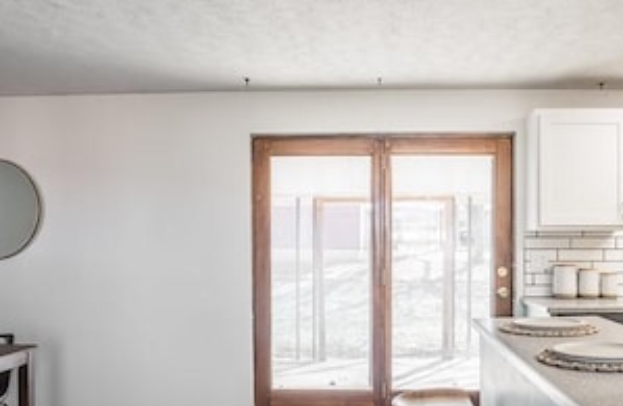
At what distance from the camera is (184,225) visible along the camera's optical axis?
4214 mm

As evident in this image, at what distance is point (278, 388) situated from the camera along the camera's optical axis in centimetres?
410

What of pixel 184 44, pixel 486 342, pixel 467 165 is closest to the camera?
pixel 486 342

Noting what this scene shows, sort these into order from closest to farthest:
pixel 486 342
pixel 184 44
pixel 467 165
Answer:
pixel 486 342 < pixel 184 44 < pixel 467 165

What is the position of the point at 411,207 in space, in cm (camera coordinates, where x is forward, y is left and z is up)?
(411, -73, -4)

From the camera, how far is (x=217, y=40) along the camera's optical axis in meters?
3.23

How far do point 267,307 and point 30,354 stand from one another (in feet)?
5.13

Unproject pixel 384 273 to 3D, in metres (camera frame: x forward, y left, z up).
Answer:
(4.07, -0.53, -0.52)

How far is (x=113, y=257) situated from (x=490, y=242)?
2.72m

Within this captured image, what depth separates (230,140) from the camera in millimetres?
4211

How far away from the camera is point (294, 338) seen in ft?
13.6

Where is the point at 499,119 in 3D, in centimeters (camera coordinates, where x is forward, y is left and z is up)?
(402, -132, 57)

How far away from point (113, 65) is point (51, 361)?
2159mm

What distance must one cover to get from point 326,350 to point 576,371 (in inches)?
111

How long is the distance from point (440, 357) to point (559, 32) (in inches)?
89.8

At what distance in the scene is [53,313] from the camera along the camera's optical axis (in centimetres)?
428

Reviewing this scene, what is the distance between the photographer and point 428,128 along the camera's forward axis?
406 cm

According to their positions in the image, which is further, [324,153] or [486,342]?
[324,153]

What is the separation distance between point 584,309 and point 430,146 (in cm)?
152

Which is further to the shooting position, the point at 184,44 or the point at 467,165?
the point at 467,165

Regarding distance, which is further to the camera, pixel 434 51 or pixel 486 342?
pixel 434 51

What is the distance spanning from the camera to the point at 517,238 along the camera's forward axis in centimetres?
396

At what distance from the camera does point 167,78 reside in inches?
154
